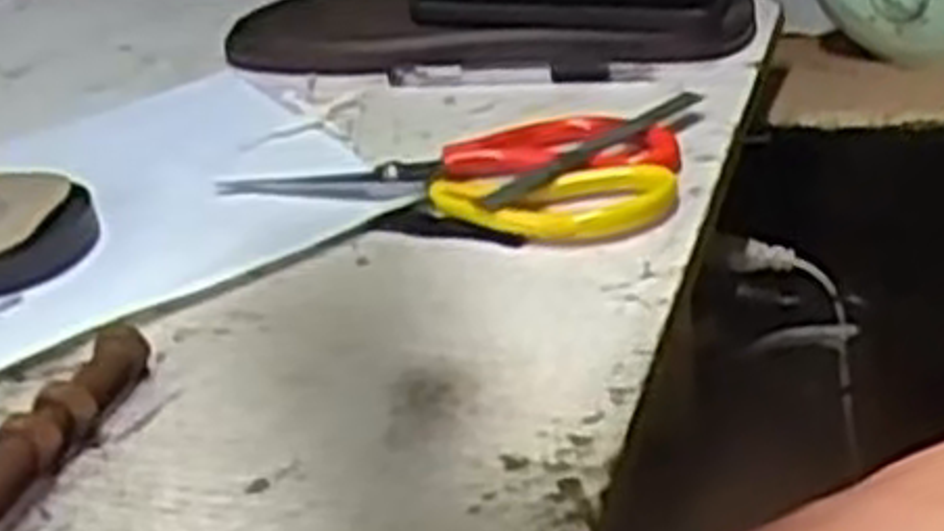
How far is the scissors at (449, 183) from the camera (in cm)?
65.4
